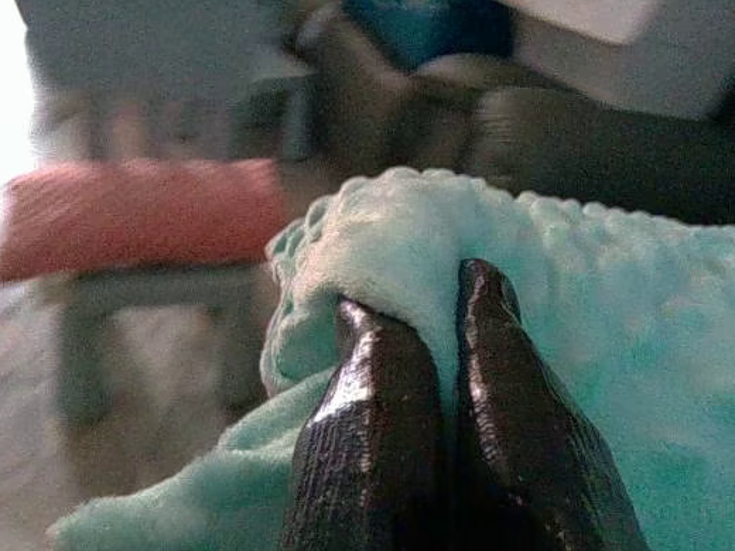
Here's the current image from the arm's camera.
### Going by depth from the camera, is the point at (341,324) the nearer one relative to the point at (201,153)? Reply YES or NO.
YES

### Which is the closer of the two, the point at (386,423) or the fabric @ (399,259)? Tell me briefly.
It's the point at (386,423).

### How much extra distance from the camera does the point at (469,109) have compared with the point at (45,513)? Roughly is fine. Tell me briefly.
The point at (469,109) is farther by 15 cm.

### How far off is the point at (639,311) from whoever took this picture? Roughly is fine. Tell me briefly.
Around 12 cm.

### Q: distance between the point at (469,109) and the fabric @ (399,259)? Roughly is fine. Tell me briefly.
Best guess: 96 cm.

